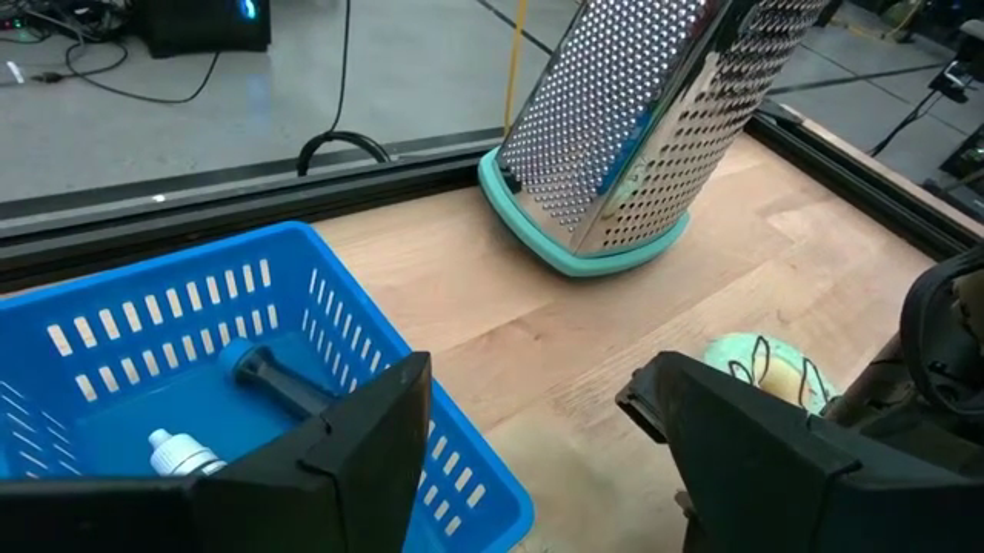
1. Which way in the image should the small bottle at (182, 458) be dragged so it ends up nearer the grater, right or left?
Right
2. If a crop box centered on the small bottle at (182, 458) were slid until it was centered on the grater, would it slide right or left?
Right
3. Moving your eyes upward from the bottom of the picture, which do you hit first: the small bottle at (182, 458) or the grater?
The small bottle
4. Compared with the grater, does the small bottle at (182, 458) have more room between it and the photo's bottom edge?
No
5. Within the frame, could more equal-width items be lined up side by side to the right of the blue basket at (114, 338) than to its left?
Yes
